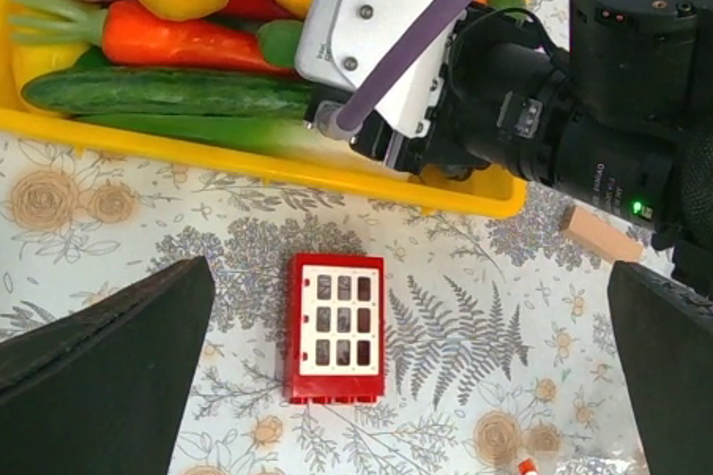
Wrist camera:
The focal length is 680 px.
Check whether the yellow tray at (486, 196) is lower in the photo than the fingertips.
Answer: No.
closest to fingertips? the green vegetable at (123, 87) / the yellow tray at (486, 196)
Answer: The green vegetable.
